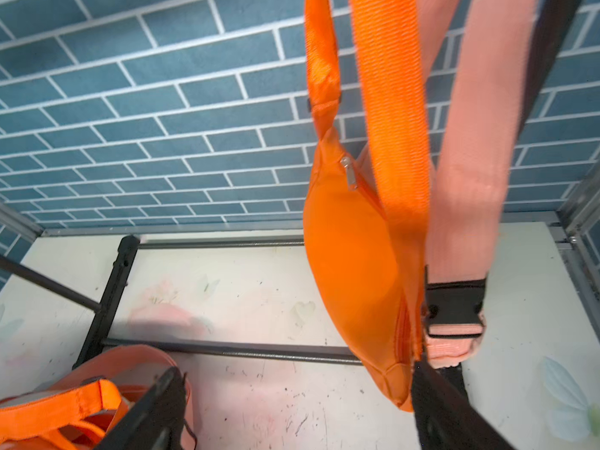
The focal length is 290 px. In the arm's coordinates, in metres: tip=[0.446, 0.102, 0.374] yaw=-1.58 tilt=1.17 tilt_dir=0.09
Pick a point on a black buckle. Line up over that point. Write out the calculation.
Black buckle: at (451, 305)
Going straight down, the gripper lands at: (353, 444)
Gap right in the picture ≈ 0.098 m
Gap up in the picture ≈ 0.070 m
Picture right, in the arm's axes = (cos(yaw), sin(yaw)) = (cos(-1.58), sin(-1.58)) = (-0.009, -1.000)
Picture up, in the arm's axes = (-sin(yaw), cos(yaw)) = (1.000, -0.009)
Move = gap right · picture right + gap up · picture up = 0.098 · (-0.009, -1.000) + 0.070 · (1.000, -0.009) = (0.069, -0.099) m
Target = tip + move = (0.446, 0.102) + (0.069, -0.099) = (0.515, 0.003) m
Length of the move = √(0.069² + (-0.099)²) = 0.121 m
Lined up to begin with (within 0.02 m)? 0.121 ≥ 0.02, so no
